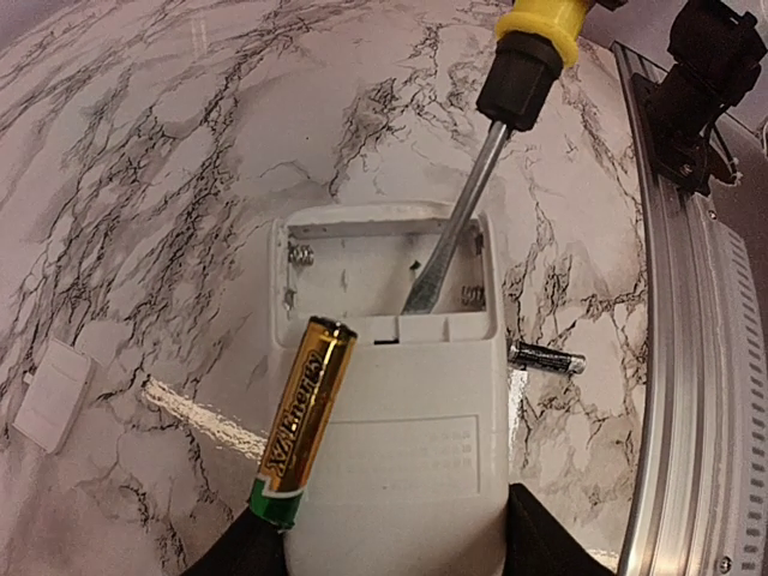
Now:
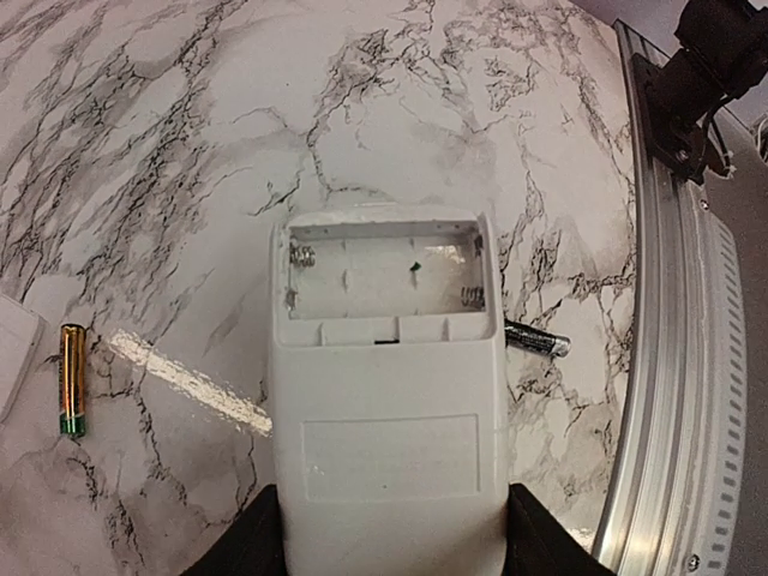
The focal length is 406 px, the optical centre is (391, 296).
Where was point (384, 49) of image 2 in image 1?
[394, 98]
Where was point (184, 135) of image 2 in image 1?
[215, 190]
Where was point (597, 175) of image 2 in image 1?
[603, 199]
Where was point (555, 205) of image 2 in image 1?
[564, 232]
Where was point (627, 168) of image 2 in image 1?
[632, 189]
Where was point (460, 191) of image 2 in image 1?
hidden
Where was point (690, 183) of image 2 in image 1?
[697, 195]
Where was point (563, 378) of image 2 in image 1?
[581, 394]
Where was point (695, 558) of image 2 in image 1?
[727, 560]
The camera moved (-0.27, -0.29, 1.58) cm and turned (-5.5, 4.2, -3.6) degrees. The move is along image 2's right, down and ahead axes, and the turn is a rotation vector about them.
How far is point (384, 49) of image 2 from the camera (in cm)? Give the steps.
Match in image 1: (394, 98)
Lens distortion: too large to triangulate
Estimated depth ≈ 23.8 cm
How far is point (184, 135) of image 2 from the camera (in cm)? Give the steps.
Match in image 1: (215, 190)
Lens distortion: too large to triangulate
Estimated depth ≈ 17.6 cm
